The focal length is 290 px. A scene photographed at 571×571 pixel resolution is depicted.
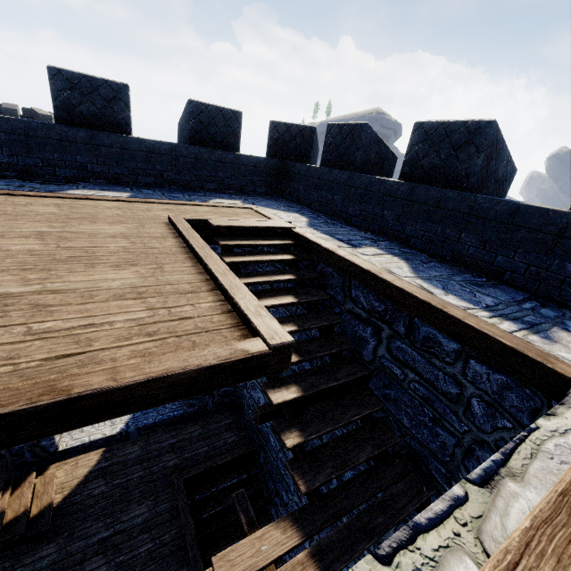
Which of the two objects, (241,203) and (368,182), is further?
(241,203)

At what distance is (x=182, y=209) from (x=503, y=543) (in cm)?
537

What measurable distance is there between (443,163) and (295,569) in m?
5.38

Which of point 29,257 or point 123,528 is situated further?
point 123,528

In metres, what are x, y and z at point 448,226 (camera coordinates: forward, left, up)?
(4.32, -2.47, 0.90)

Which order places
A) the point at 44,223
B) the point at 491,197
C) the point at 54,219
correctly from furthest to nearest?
the point at 491,197
the point at 54,219
the point at 44,223

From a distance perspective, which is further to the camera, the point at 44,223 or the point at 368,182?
the point at 368,182

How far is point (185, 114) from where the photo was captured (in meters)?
6.95

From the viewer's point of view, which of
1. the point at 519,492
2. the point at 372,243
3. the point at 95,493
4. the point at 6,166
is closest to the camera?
the point at 519,492

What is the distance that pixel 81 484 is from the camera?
246 inches

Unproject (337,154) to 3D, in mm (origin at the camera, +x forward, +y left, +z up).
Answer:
(6625, -1211, 3033)

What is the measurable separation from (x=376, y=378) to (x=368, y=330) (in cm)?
66

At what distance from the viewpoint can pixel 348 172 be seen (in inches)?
236

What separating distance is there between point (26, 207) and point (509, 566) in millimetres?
5402

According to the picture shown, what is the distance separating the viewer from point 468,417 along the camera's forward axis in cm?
287

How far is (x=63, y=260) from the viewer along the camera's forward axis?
2.50 meters

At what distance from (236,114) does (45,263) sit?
643 centimetres

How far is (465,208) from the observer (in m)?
4.10

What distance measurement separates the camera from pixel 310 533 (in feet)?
8.14

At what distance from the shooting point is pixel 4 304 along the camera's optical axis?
5.90 feet

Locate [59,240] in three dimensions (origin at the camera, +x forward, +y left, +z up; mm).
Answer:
(2898, 2296, 457)

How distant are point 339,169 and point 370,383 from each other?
4841mm

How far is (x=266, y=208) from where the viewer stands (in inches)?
254
